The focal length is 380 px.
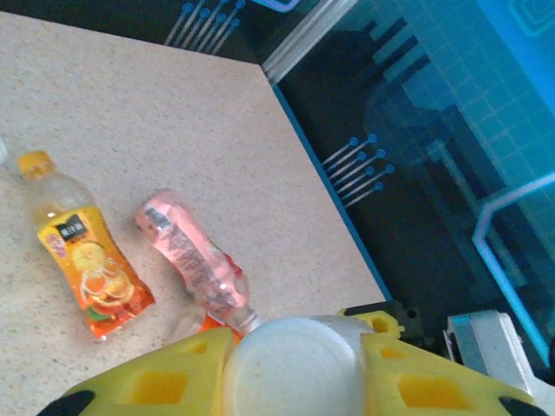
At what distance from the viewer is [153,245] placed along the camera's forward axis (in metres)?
0.461

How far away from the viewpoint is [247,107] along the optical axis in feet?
2.528

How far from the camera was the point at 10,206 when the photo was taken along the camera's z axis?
39.8cm

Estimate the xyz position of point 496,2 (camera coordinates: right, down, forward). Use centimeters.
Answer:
(35.7, -33.5, 60.6)

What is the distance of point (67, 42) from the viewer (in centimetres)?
55.1

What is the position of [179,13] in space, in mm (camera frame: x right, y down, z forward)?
(-164, -328, 644)

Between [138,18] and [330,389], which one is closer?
[330,389]

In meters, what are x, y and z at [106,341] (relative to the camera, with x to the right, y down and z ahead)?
(-0.178, 0.139, 0.396)

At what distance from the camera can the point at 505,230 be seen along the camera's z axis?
2.116 feet

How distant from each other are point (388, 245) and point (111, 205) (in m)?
0.547

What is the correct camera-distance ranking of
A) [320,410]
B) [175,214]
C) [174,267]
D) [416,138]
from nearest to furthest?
[320,410]
[175,214]
[174,267]
[416,138]

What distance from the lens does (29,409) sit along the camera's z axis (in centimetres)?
32.9

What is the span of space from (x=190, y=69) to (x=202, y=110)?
9.5cm

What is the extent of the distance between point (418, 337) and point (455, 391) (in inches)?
7.53

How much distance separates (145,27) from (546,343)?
0.865 meters

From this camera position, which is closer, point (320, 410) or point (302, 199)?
point (320, 410)

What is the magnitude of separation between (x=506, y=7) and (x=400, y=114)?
23.5 cm

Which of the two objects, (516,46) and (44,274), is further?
(516,46)

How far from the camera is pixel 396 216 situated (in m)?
0.771

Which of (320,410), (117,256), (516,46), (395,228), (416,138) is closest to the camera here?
(320,410)

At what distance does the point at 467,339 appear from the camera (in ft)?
0.563

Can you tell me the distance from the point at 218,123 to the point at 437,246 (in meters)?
0.475

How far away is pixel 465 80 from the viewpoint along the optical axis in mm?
653
